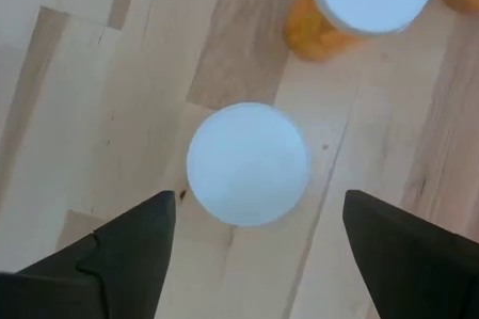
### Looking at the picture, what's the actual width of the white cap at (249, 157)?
4.3 centimeters

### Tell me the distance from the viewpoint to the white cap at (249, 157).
12.3 centimeters

